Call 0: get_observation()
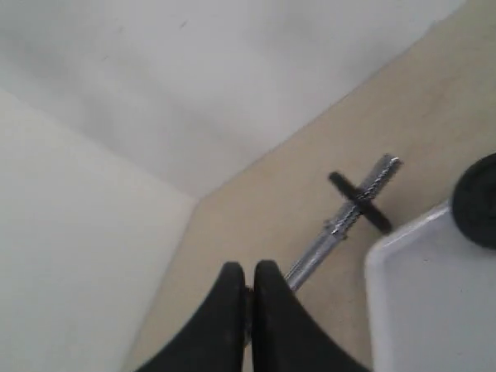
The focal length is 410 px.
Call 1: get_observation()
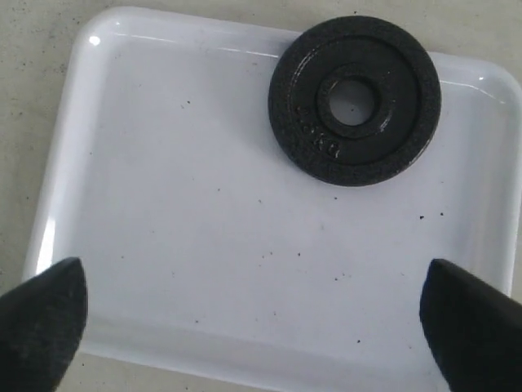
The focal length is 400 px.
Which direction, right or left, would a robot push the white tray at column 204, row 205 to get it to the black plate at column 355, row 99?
right
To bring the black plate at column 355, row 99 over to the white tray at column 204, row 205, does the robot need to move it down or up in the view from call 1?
down
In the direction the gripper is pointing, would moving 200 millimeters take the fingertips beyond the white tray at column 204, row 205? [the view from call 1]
yes
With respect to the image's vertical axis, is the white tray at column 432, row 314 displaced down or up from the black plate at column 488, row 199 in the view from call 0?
down
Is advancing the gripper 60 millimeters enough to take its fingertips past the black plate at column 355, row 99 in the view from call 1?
no
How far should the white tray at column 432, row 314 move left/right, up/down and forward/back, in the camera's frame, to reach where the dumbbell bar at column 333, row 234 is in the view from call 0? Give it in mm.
68 millimeters to the left / 59 millimeters up / 103 millimeters forward
